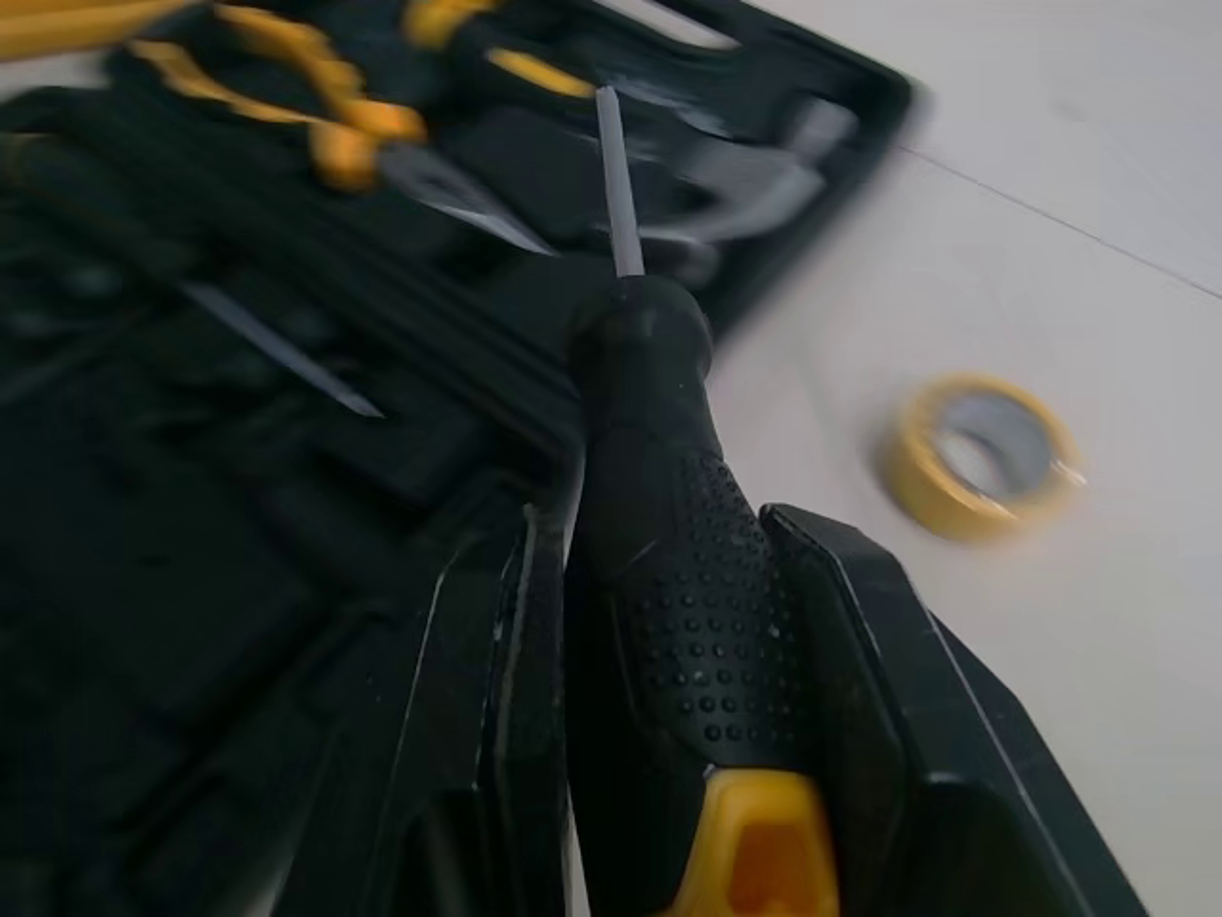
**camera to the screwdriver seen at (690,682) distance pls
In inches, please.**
2.6 in, roughly.

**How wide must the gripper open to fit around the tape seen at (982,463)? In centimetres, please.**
It's about 4.8 cm across.

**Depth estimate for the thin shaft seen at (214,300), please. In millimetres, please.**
Close to 214 mm.

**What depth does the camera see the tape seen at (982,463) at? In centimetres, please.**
Somewhere near 22.1 cm.

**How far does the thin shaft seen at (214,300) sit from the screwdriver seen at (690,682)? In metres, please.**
About 0.202 m.

